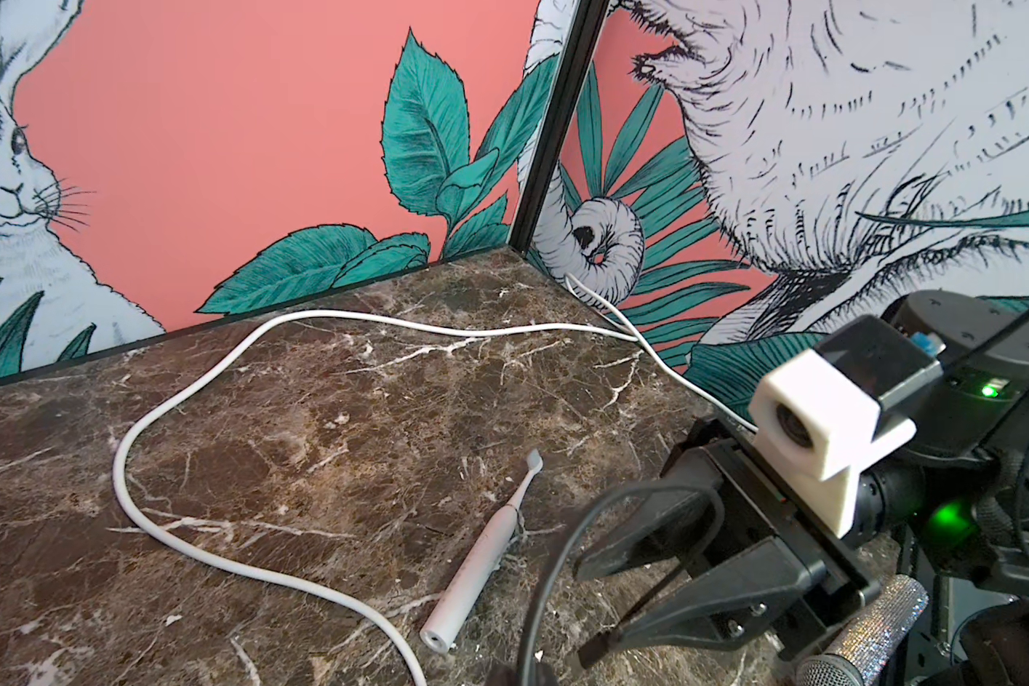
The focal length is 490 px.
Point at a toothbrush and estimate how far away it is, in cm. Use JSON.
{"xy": [451, 612], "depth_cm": 37.0}
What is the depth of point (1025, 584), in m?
0.236
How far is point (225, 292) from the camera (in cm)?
55.5
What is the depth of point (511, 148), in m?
0.781
